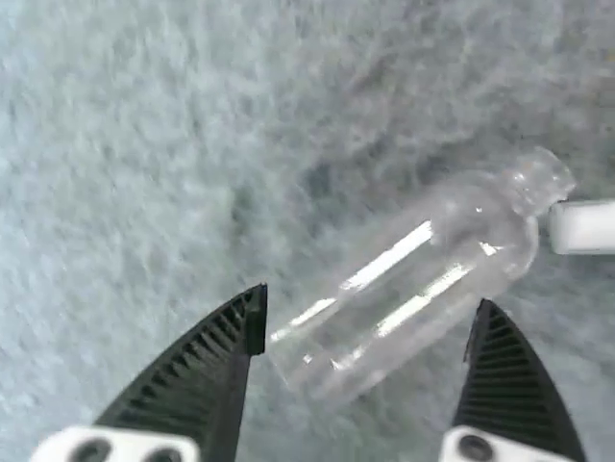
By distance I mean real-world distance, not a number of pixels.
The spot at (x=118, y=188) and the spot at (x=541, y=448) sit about 21.6 centimeters from each other.
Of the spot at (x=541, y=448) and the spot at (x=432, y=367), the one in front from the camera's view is the spot at (x=541, y=448).
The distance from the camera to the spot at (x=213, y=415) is 8.3 centimeters.
